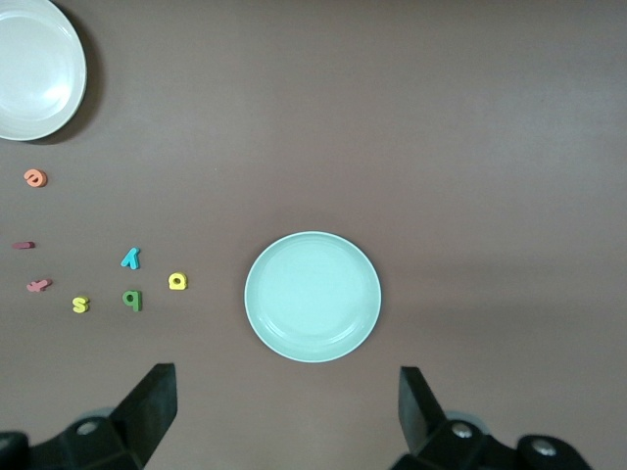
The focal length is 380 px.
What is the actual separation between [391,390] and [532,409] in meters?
0.23

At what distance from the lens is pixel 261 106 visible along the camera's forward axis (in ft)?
1.76

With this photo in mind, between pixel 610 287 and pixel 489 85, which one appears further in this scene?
pixel 610 287

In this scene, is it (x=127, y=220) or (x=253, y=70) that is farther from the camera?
(x=127, y=220)

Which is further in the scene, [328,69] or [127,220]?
[127,220]

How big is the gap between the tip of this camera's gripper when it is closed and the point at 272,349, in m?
0.42

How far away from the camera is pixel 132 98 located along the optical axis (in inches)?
21.14

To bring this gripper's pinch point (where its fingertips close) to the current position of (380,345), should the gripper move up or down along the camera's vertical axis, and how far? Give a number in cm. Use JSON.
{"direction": "down", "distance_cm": 10.8}

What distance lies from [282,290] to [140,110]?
0.33 m

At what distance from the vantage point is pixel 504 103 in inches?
20.74

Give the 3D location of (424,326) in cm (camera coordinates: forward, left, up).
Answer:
(57.9, -16.6, -13.8)

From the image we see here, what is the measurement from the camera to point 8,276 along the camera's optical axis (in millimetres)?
583

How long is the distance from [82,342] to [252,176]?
1.247 feet

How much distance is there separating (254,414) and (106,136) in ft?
1.59

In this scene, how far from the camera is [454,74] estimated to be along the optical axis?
0.52m

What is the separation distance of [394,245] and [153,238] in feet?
1.18

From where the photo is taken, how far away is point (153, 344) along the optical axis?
595 mm

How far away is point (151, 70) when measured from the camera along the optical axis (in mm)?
531

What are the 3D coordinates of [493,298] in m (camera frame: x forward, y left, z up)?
(0.570, -0.268, -0.093)

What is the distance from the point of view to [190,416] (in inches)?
24.12

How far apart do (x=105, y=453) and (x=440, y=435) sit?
8.8cm

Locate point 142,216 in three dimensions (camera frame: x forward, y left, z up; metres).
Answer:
(0.564, 0.259, 0.029)

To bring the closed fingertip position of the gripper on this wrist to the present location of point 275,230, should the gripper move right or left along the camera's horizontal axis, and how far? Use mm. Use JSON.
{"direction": "left", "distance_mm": 49}

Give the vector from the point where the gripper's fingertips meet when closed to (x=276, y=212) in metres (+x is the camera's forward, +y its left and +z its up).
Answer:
(0.394, 0.047, 0.094)

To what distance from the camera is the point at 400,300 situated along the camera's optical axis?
1.881ft
